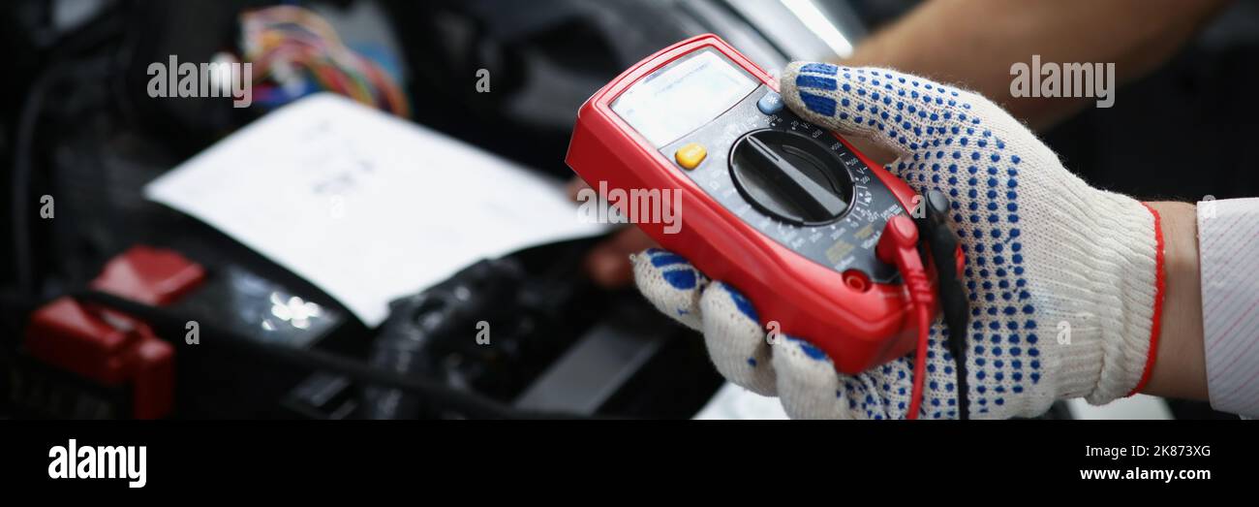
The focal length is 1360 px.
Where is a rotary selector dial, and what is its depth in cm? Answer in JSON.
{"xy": [791, 176], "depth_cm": 50.5}
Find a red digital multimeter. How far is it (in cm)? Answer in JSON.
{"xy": [758, 198], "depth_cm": 49.7}
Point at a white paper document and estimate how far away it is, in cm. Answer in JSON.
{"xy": [364, 201], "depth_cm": 71.5}
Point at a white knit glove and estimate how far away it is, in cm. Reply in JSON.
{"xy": [1011, 245], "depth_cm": 51.2}
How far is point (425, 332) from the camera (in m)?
0.600
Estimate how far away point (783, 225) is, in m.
0.492
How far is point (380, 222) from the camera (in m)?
0.699
